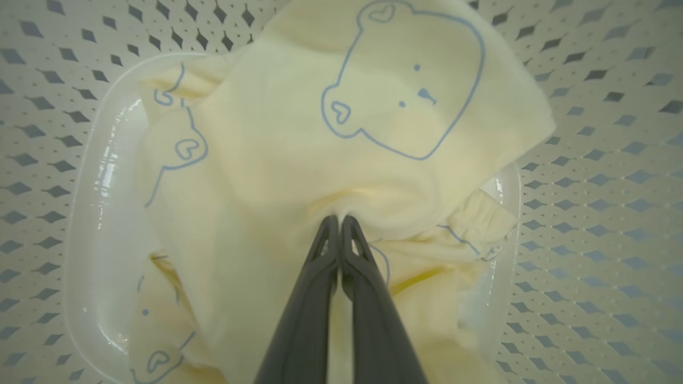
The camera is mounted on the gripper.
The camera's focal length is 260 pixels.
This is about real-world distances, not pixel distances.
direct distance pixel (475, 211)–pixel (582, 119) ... 6.7 centimetres.
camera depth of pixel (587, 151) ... 12.8 centimetres.
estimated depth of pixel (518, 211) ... 16.8 centimetres.
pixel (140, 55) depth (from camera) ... 12.7 centimetres.
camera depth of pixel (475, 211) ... 14.2 centimetres.
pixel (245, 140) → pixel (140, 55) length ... 7.5 centimetres.
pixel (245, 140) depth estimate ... 11.5 centimetres.
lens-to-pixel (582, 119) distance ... 12.3 centimetres.
